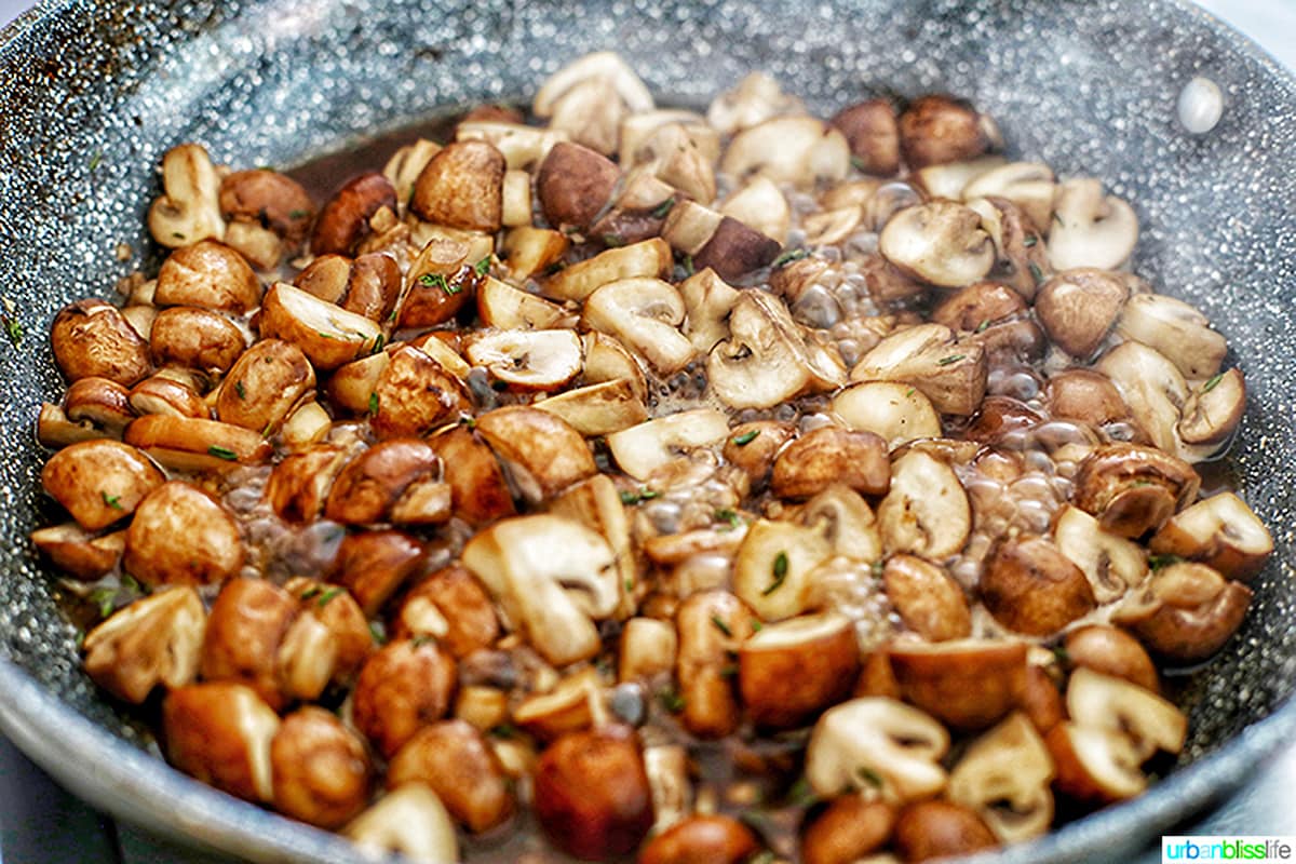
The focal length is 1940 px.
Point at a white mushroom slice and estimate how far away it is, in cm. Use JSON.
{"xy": [549, 580], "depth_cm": 36.0}
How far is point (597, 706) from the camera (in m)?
0.349
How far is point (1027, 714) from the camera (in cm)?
35.1
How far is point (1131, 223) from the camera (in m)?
0.478
